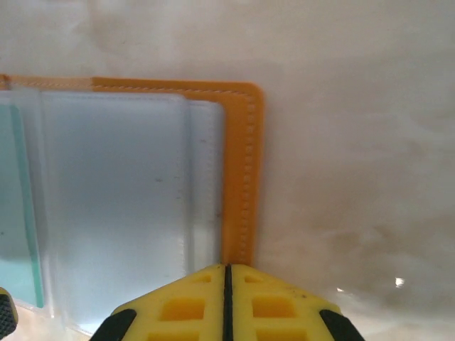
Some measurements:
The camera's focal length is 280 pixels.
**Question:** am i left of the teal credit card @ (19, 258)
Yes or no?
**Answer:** no

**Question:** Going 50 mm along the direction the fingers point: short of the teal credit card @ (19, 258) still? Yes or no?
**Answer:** no

